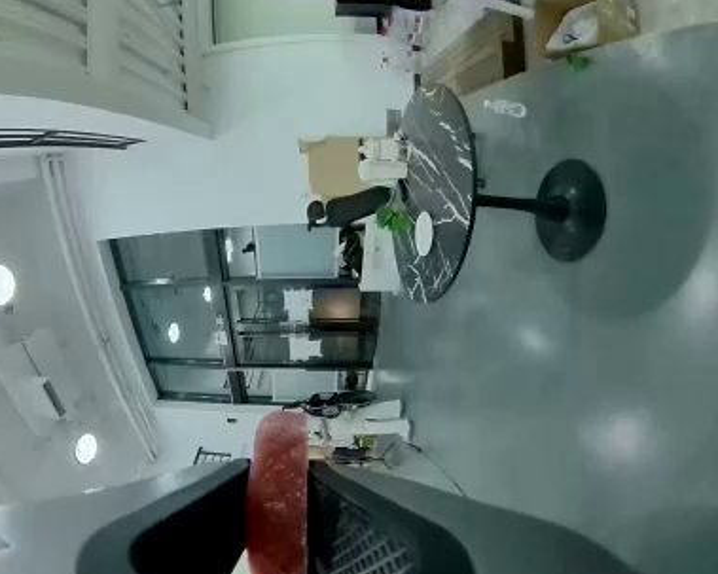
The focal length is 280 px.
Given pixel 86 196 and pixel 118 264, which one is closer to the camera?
pixel 86 196

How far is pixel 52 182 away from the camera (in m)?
2.534

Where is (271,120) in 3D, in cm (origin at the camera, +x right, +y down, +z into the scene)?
(-99.9, -214.6, 330.0)

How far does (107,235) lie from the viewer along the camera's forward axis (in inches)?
131.40

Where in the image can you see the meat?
(281, 508)

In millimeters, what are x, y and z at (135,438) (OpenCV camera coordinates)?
(-4950, 3422, 4602)

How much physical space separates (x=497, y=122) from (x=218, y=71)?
3.257 m

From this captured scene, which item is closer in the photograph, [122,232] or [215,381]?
[122,232]

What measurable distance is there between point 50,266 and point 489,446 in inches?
238.28

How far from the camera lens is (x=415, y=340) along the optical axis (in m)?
3.231

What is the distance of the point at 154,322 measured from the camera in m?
4.366

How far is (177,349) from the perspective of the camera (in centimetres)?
464.0

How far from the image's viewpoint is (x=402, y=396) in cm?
351.0

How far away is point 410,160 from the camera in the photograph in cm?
118.5

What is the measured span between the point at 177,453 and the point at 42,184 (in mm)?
5998

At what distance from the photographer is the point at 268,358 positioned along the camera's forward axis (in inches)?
193.90

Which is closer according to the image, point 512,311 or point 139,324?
point 512,311

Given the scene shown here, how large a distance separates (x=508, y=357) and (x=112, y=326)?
18.316ft
